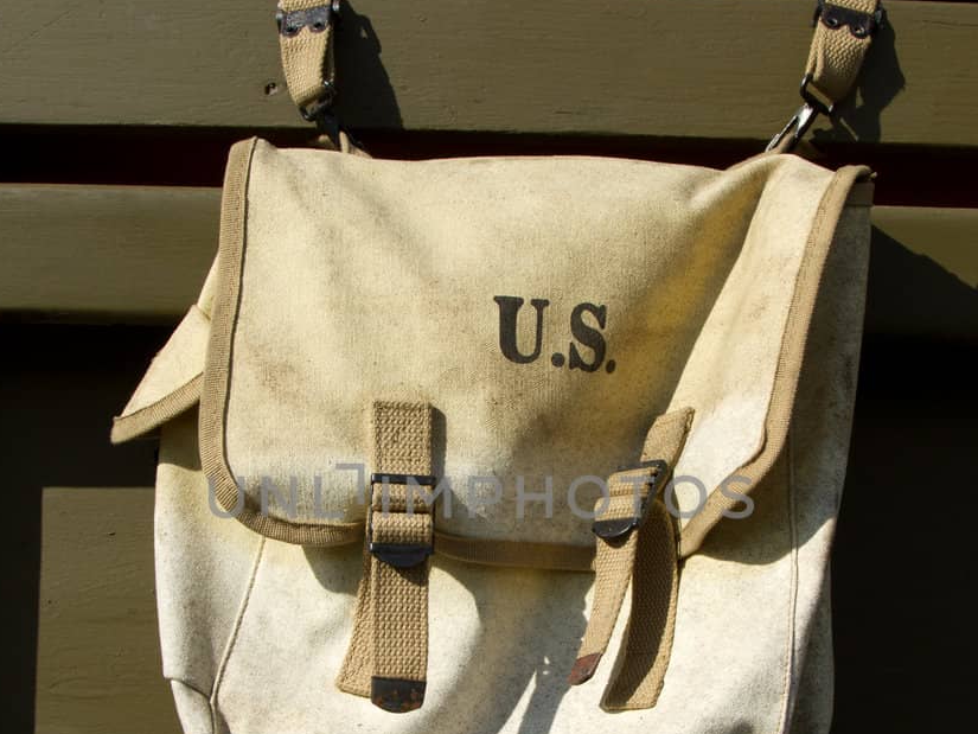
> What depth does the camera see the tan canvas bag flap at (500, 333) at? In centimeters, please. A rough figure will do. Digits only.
88
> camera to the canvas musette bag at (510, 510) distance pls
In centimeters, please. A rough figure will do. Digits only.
89
